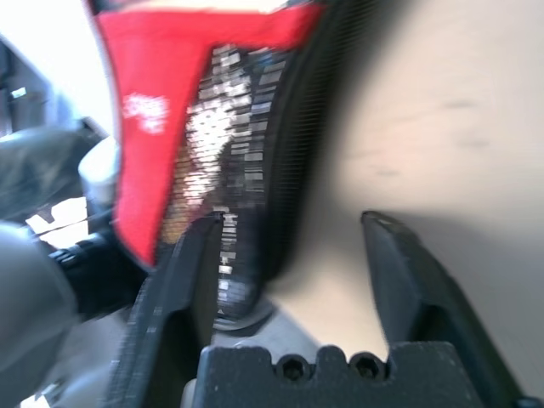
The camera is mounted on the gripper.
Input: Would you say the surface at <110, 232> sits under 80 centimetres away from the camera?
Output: Yep
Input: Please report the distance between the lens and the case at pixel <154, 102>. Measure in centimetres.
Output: 15.2 centimetres
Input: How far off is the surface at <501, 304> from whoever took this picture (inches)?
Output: 4.3 inches
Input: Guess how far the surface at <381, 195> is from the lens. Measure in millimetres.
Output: 129 millimetres
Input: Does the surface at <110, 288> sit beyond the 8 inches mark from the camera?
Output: Yep
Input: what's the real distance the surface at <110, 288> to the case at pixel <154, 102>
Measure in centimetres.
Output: 24.3 centimetres
